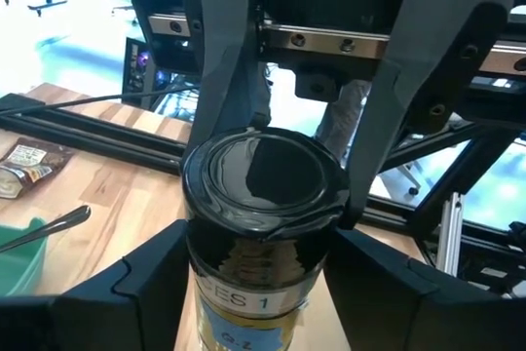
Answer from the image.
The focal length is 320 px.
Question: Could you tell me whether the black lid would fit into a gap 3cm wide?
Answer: nope

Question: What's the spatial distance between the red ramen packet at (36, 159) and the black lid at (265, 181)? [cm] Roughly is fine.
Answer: about 47cm

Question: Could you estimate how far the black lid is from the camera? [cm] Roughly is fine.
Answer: about 8cm

